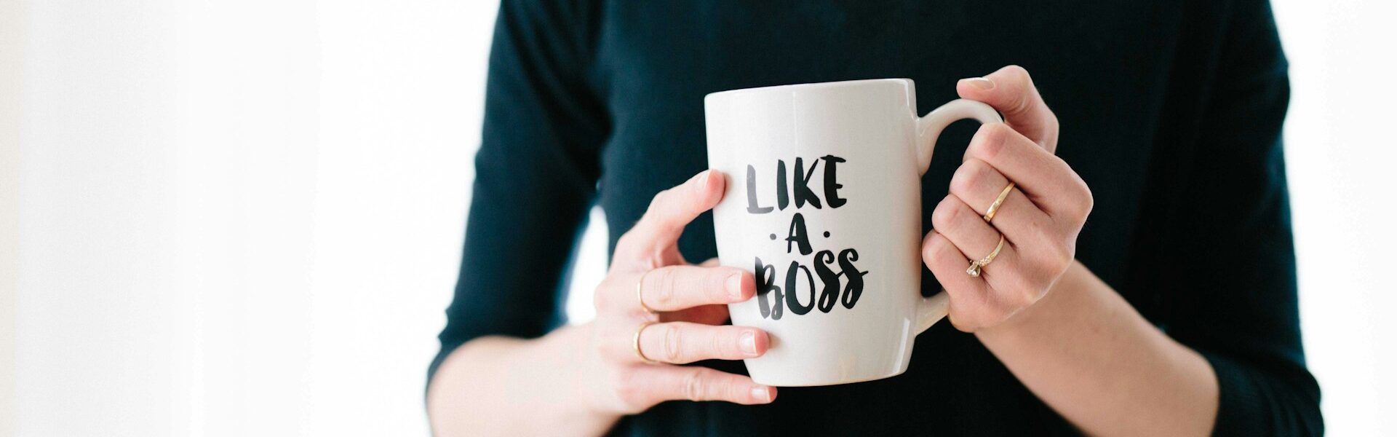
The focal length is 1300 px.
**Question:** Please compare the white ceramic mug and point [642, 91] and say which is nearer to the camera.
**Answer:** white ceramic mug

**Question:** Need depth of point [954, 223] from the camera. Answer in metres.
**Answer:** 0.50

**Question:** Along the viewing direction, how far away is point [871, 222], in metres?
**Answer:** 0.52

